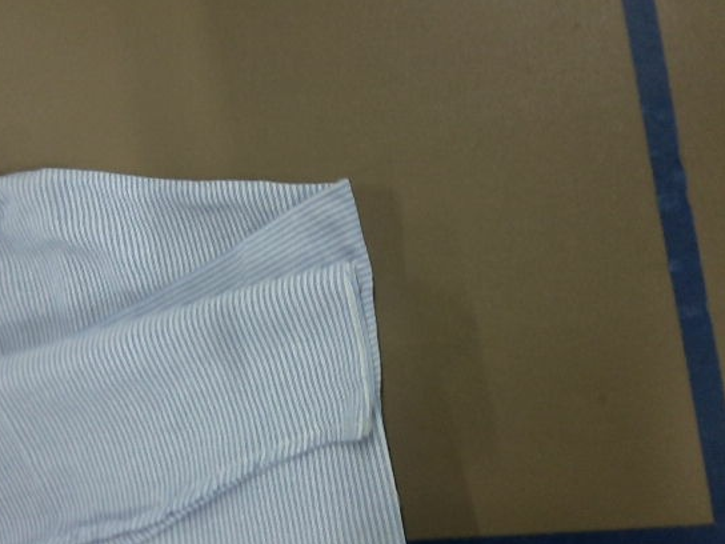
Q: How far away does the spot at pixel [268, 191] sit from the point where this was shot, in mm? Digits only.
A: 243
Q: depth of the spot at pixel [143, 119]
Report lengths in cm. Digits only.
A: 26.0
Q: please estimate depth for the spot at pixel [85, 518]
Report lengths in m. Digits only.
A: 0.267
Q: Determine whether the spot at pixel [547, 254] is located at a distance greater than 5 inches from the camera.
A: Yes.
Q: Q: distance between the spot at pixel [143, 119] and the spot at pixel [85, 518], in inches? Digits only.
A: 6.9
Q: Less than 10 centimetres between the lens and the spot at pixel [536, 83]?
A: No.
